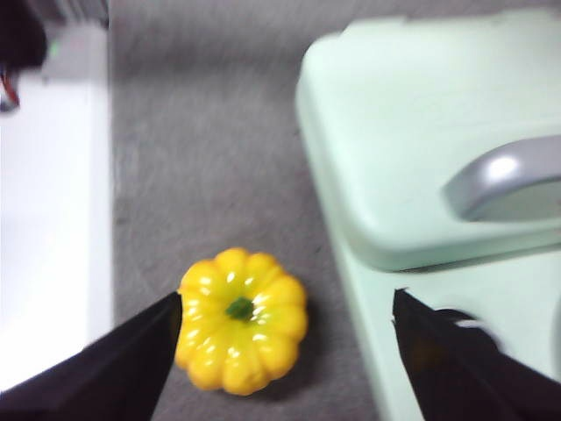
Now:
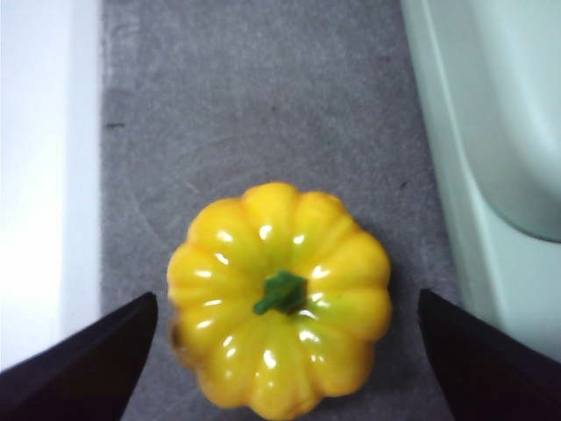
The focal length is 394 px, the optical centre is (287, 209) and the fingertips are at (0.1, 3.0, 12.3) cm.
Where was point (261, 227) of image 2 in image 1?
[227, 274]
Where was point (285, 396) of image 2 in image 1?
[244, 370]
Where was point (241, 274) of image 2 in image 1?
[215, 301]
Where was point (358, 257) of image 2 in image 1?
[285, 287]
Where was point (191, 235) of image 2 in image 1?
[184, 281]
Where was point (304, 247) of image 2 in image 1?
[254, 283]
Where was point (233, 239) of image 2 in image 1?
[210, 282]
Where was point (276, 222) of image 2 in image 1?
[236, 270]
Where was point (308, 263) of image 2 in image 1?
[257, 292]
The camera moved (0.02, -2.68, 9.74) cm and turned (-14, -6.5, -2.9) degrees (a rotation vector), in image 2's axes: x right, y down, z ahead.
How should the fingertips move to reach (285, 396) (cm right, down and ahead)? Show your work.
Same point in image 1: (244, 370)
Lens distortion: small
Corrected for the turn = (244, 370) rotated by (14, 6.5, 2.9) degrees = (285, 264)
Shift in y = 264 − 396 = -132 px
Pixels from centre = 264 − 209 = 55 px
Depth = (focal length × move down − pixels from centre × move ahead) ÷ shift = (394 × (-2.68) − 55 × 9.74) ÷ (-132) = (-1055.92 − 535.7) ÷ (-132) = -1591.62 ÷ (-132) = 12.1 cm
Right of the camera = (x − centre x) × depth ÷ focal length = (285 − 287) × 12.1 ÷ 394 = -0.1 cm
Down from the camera = (y − centre y) × depth ÷ focal length = (396 − 209) × 12.1 ÷ 394 = 5.7 cm
From the fingertips = (right, down, depth) − fingertips = (-0.1, 5.7, 12.1) − (0.1, 3.0, 12.3) = (-0.2, 2.7, -0.2) cm
Would closing now pinch that exact spot? no
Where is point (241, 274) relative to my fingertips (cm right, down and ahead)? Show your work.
Same point in image 1: (215, 301)
Lens distortion: small
Corrected for the turn = (215, 301) rotated by (14, 6.5, 2.9) degrees = (260, 200)
Shift in y = 200 − 274 = -74 px
Pixels from centre = 200 − 209 = -9 px
Depth = (focal length × move down − pixels from centre × move ahead) ÷ shift = (394 × (-2.68) − (-9) × 9.74) ÷ (-74) = (-1055.92 − (-87.66)) ÷ (-74) = -968.26 ÷ (-74) = 13.1 cm
Right of the camera = (x − centre x) × depth ÷ focal length = (241 − 287) × 13.1 ÷ 394 = -1.5 cm
Down from the camera = (y − centre y) × depth ÷ focal length = (274 − 209) × 13.1 ÷ 394 = 2.2 cm
From the fingertips = (right, down, depth) − fingertips = (-1.5, 2.2, 13.1) − (0.1, 3.0, 12.3) = (-1.6, -0.8, 0.8) cm
Would closing now pinch that exact spot? maybe
